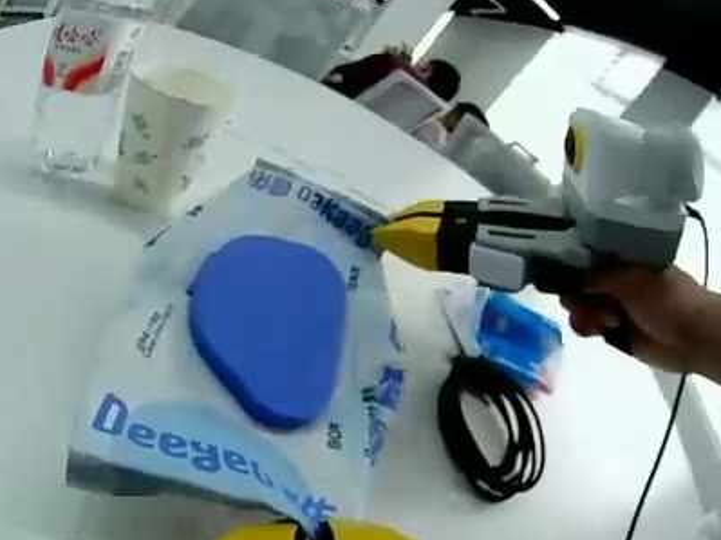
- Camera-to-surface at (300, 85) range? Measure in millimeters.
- ~623 millimeters
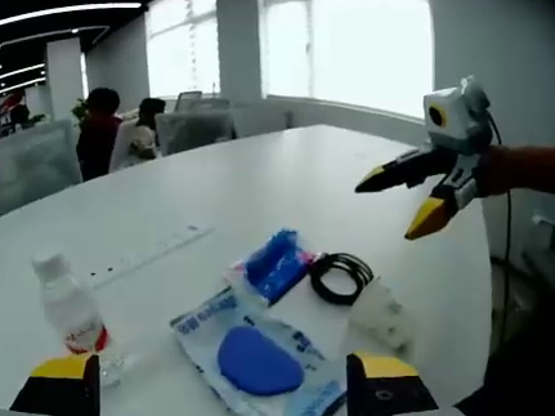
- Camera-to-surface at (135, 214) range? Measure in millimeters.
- ~611 millimeters
